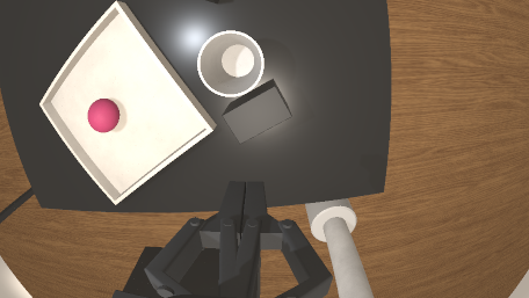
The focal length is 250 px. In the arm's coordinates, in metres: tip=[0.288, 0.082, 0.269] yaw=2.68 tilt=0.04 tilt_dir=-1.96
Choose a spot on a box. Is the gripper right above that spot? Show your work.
Box: pixel (256, 111)
Where the gripper would land: (256, 113)
Error right in the image ≈ 0.000 m
Error up in the image ≈ 0.002 m
Image right, in the arm's axes = (cos(yaw), sin(yaw)) = (cos(2.68), sin(2.68)) = (-0.895, 0.445)
Image up, in the arm's axes = (-sin(yaw), cos(yaw)) = (-0.445, -0.895)
Move = error right · image right + error up · image up = 0.000 · (-0.895, 0.445) + 0.002 · (-0.445, -0.895) = (-0.001, -0.002) m
Goal = tip + move = (0.288, 0.082) + (-0.001, -0.002) = (0.287, 0.080) m
Length of the move = √((-0.001)² + (-0.002)²) = 0.002 m
Lined up (within 0.02 m)? 0.002 < 0.02, so yes
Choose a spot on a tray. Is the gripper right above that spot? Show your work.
Tray: pixel (136, 97)
Where the gripper would land: (256, 113)
Error right in the image ≈ -0.201 m
Error up in the image ≈ 0.012 m
Image right, in the arm's axes = (cos(yaw), sin(yaw)) = (cos(2.68), sin(2.68)) = (-0.895, 0.445)
Image up, in the arm's axes = (-sin(yaw), cos(yaw)) = (-0.445, -0.895)
Move = error right · image right + error up · image up = -0.201 · (-0.895, 0.445) + 0.012 · (-0.445, -0.895) = (0.175, -0.100) m
Goal = tip + move = (0.288, 0.082) + (0.175, -0.100) = (0.463, -0.018) m
Length of the move = √(0.175² + (-0.100)²) = 0.202 m
Lined up (within 0.02 m)? 0.202 ≥ 0.02, so no
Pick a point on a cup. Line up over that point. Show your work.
Cup: pixel (230, 64)
Where the gripper would land: (256, 113)
Error right in the image ≈ -0.041 m
Error up in the image ≈ 0.057 m
Image right, in the arm's axes = (cos(yaw), sin(yaw)) = (cos(2.68), sin(2.68)) = (-0.895, 0.445)
Image up, in the arm's axes = (-sin(yaw), cos(yaw)) = (-0.445, -0.895)
Move = error right · image right + error up · image up = -0.041 · (-0.895, 0.445) + 0.057 · (-0.445, -0.895) = (0.011, -0.069) m
Goal = tip + move = (0.288, 0.082) + (0.011, -0.069) = (0.299, 0.013) m
Length of the move = √(0.011² + (-0.069)²) = 0.070 m
Lined up to begin with (within 0.02 m)? 0.070 ≥ 0.02, so no
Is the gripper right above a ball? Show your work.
Ball: pixel (103, 115)
Where the gripper would land: (256, 113)
Error right in the image ≈ -0.237 m
Error up in the image ≈ -0.003 m
Image right, in the arm's axes = (cos(yaw), sin(yaw)) = (cos(2.68), sin(2.68)) = (-0.895, 0.445)
Image up, in the arm's axes = (-sin(yaw), cos(yaw)) = (-0.445, -0.895)
Move = error right · image right + error up · image up = -0.237 · (-0.895, 0.445) + (-0.003) · (-0.445, -0.895) = (0.213, -0.103) m
Goal = tip + move = (0.288, 0.082) + (0.213, -0.103) = (0.501, -0.021) m
Length of the move = √(0.213² + (-0.103)²) = 0.237 m
Lined up (within 0.02 m)? 0.237 ≥ 0.02, so no
